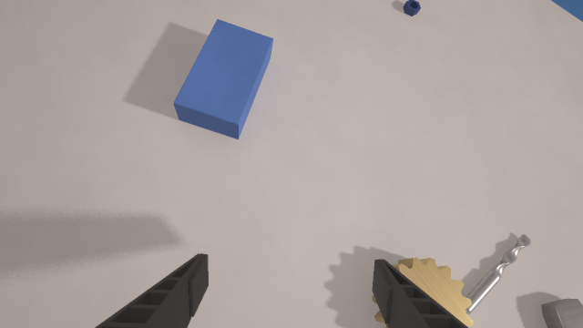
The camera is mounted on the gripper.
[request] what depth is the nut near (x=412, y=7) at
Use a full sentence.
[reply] From where the picture was taken, the nut near (x=412, y=7) is about 11.1 inches away.
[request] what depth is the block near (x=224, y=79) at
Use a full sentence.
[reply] From where the picture was taken, the block near (x=224, y=79) is about 7.9 inches away.
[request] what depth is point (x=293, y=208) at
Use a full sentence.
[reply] From where the picture was taken, point (x=293, y=208) is about 7.9 inches away.
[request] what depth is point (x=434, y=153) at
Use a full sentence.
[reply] From where the picture was taken, point (x=434, y=153) is about 9.3 inches away.
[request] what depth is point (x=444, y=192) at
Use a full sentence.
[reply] From where the picture was taken, point (x=444, y=192) is about 8.9 inches away.
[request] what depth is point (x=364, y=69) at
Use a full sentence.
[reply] From where the picture was taken, point (x=364, y=69) is about 10.0 inches away.
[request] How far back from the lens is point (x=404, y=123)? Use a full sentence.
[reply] The depth of point (x=404, y=123) is 9.5 inches.
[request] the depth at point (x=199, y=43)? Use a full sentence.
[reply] Point (x=199, y=43) lies at roughly 9.3 inches from the camera.
